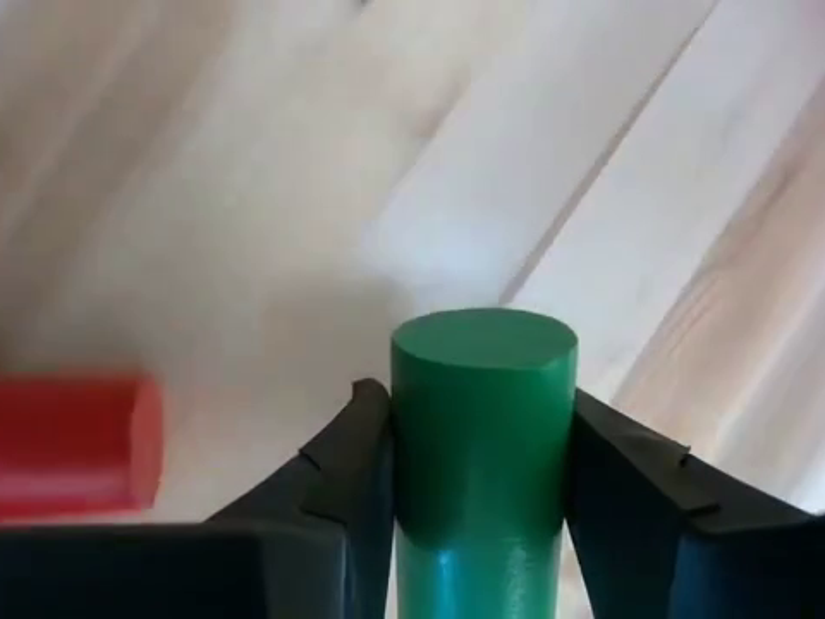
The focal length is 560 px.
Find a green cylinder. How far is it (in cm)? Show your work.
Position in the image: (482, 360)
Opposite edges: (397, 463), (562, 463)
Span in pixels = 562 − 397 = 165 px
Actual span ≈ 2.5 cm
Distance from the camera = focal length × actual span ÷ span in pixels = 560 × 2.5 ÷ 165 = 8.5 cm
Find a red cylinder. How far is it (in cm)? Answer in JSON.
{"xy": [16, 447], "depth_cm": 10.4}
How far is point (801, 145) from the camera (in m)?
0.172
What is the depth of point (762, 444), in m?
0.181
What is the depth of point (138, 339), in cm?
13.0
